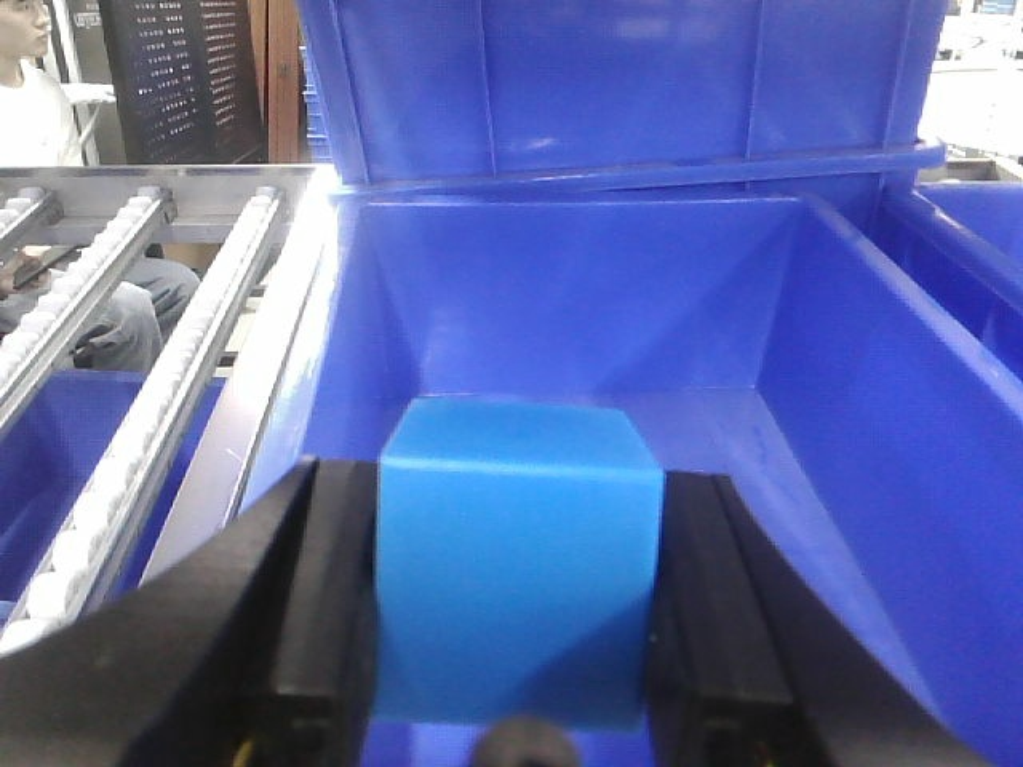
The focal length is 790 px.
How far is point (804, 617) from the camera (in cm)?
8.4
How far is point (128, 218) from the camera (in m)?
0.93
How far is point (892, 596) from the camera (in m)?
0.45
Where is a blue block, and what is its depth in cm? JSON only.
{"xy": [520, 520], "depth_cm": 9.6}
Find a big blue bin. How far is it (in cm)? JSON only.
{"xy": [772, 355], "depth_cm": 60.5}
